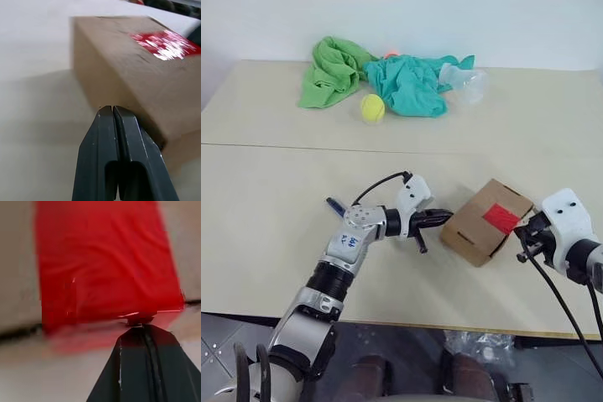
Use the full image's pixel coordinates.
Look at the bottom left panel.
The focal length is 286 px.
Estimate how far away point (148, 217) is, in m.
0.10
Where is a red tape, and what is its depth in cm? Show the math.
Location: (101, 247)
Edge pixels: (38, 259), (167, 237)
Span in pixels = √((167 - 38)² + (259 - 237)²) = 131 px
Real span ≈ 4.2 cm
Distance from the camera = focal length × real span / span in pixels = 286 × 4.2 / 131 = 9.2 cm
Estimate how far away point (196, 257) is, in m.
0.10
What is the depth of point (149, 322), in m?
0.09
